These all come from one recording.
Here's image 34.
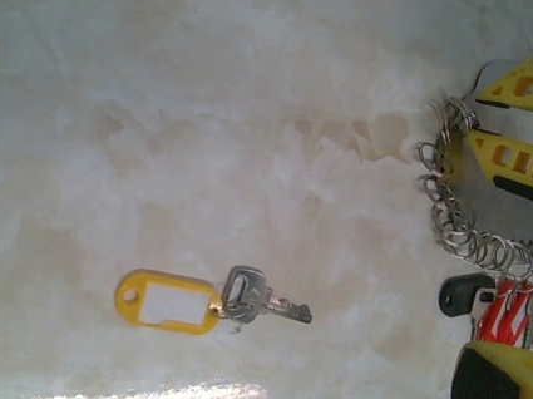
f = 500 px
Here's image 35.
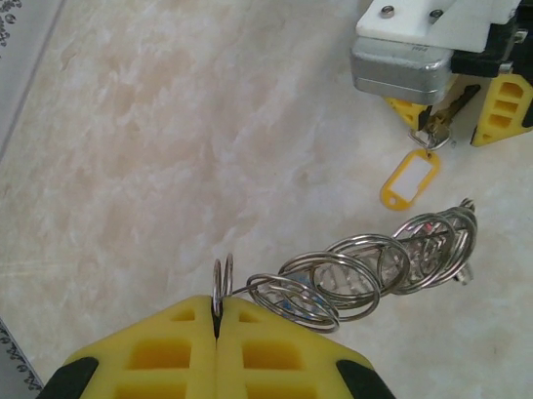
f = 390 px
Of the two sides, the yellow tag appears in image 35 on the right.
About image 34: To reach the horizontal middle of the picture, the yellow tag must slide right.
